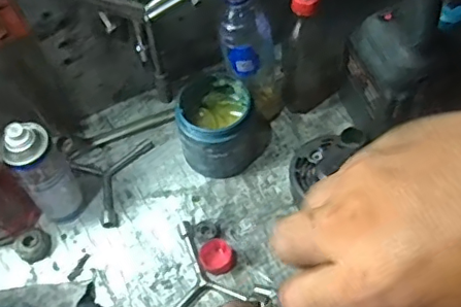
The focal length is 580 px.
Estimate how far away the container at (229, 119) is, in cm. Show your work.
Edge pixels: (223, 72), (223, 179)
Actual size: about 13.3 cm
Size in pixels = 179 - 72 = 107 px
Depth = focal length * actual size / size in pixels = 580 * 13.3 / 107 = 72.1 cm
